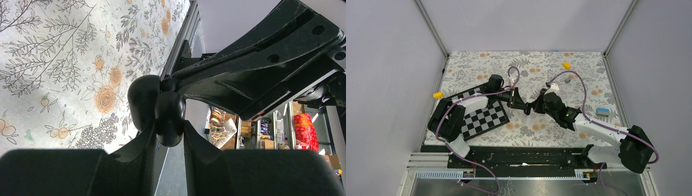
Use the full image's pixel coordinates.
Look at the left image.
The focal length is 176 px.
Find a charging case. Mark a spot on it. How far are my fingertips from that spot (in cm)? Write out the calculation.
Where the fingertips would meet: pixel (171, 122), depth ≈ 14.9 cm
Charging case: pixel (169, 116), depth ≈ 12.1 cm
Forward = object depth − fingertip depth = 12.1 − 14.9 = -2.8 cm
Right of the fingertips ≈ -0.1 cm
Down from the fingertips ≈ -0.7 cm
Distance = √(forward² + right² + down²) = √((-2.8)² + (-0.1)² + (-0.7)²) = 2.9 cm
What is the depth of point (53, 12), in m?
0.19
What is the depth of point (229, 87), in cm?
15.2
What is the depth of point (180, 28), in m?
0.53
